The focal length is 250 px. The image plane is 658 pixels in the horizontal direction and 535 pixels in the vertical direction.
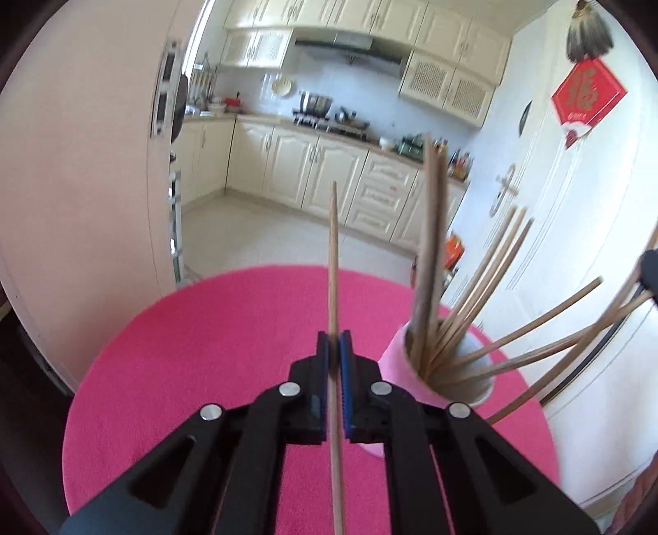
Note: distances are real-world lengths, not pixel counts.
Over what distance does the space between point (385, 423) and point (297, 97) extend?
108.49 inches

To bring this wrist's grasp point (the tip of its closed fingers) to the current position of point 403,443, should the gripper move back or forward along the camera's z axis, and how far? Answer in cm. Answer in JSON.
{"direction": "back", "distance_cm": 7.5}

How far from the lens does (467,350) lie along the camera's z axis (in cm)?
17.6

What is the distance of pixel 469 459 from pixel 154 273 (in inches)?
17.30

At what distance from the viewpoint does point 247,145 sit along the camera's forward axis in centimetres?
197.6

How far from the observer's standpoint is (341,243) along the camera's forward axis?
203.0 centimetres

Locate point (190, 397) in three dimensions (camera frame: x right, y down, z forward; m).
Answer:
(-0.122, 0.105, 0.175)

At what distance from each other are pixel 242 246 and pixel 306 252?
1.490 ft

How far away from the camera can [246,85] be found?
209.0 cm

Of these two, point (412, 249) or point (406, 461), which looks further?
point (412, 249)

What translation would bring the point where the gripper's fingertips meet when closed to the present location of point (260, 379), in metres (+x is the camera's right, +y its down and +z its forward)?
(-0.065, 0.061, 0.083)

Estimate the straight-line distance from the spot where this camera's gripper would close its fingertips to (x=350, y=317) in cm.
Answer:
18.7

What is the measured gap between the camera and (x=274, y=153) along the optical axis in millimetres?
1973

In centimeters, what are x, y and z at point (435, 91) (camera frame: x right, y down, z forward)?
(87.0, -153.1, 157.2)

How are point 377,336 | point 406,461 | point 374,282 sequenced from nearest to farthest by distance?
point 406,461
point 377,336
point 374,282

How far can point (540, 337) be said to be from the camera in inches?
17.10

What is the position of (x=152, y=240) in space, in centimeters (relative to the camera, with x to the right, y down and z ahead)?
(-27.3, -5.3, 31.3)

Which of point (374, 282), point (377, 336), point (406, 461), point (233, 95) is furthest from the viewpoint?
point (233, 95)

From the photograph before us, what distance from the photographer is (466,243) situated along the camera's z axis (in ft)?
4.77

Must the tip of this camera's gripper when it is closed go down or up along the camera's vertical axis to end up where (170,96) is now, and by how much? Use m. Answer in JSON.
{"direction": "up", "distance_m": 0.269}

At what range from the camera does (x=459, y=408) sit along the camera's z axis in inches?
2.67

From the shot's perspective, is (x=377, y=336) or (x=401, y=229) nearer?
(x=377, y=336)

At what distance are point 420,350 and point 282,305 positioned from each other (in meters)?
0.18

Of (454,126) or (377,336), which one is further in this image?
(454,126)

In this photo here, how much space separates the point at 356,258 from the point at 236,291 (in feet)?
5.36

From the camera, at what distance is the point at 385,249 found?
214.3cm

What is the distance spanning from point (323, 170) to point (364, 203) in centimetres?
43.5
